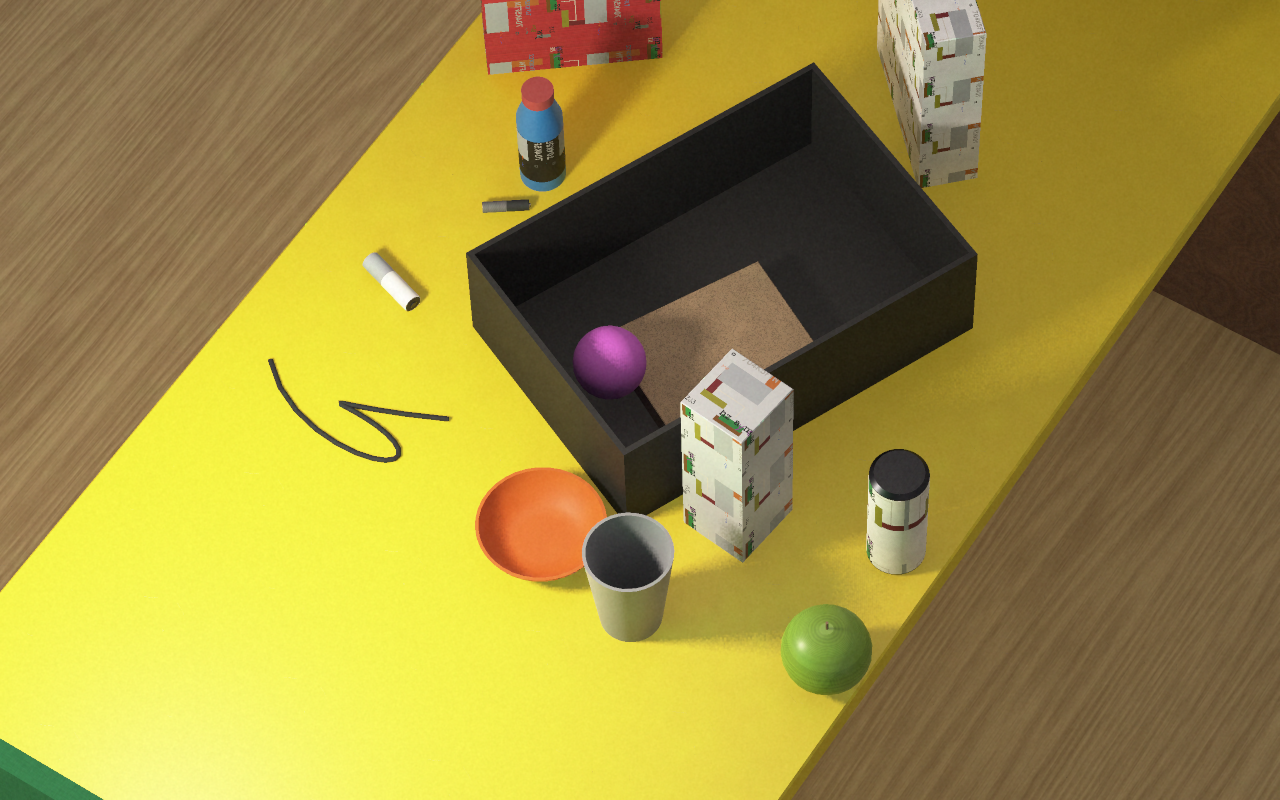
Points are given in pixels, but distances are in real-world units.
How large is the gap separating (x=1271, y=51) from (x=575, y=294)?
28.17 inches

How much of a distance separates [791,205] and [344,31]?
1159mm

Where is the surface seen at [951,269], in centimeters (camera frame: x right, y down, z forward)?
(27.9, -11.7, 423.4)

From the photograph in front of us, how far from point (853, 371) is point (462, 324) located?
1.214ft

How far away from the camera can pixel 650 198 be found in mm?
4360

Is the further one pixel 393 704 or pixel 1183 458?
pixel 1183 458

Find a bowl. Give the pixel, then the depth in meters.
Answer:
[538,523], 4.235 meters

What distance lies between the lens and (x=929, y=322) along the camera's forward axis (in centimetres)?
428.4

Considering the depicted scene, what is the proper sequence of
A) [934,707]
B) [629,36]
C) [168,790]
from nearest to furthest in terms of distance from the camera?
[168,790]
[629,36]
[934,707]

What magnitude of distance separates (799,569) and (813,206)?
39.3cm

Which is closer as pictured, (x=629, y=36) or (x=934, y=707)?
(x=629, y=36)

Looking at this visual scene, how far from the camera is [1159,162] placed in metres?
4.44

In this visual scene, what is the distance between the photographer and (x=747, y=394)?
4070 mm

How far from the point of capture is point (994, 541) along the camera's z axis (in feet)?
16.58

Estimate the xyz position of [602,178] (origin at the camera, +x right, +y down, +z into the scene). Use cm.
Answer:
(-3.4, -20.1, 429.6)

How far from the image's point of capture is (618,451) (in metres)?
4.14

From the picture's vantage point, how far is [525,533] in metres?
4.23

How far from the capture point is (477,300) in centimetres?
429.8
